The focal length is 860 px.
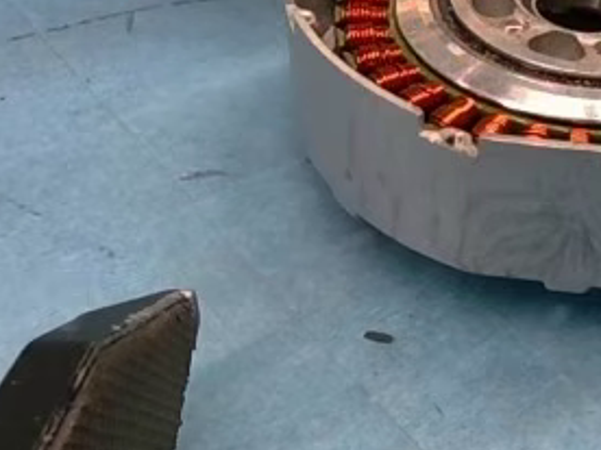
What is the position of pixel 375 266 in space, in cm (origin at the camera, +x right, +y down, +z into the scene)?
(1.2, 0.6, 13.3)

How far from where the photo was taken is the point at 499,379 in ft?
0.382

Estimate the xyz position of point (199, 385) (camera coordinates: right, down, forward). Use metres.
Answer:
(-0.013, 0.022, 0.118)

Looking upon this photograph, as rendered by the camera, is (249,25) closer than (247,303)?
No

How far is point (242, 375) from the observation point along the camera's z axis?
4.69 inches

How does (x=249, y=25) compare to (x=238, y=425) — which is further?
(x=249, y=25)

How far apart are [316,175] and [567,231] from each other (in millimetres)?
53

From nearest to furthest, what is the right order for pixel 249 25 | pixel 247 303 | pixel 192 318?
pixel 192 318 → pixel 247 303 → pixel 249 25

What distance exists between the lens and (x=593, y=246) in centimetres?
10.8

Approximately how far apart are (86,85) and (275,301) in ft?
0.220

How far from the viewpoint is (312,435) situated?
0.366ft

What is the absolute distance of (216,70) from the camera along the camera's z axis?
0.172 m

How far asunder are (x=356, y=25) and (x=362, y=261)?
38mm

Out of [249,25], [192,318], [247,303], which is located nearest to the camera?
[192,318]

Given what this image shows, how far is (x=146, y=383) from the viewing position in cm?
9.2

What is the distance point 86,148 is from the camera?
0.511 ft

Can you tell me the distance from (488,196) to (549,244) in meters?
0.011

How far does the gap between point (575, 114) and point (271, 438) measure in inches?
2.37

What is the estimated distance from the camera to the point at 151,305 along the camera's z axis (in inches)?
3.88

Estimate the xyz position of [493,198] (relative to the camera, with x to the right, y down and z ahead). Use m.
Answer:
(0.024, -0.003, 0.107)

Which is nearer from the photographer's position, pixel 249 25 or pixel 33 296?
pixel 33 296

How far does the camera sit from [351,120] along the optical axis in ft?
0.382

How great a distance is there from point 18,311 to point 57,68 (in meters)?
0.063
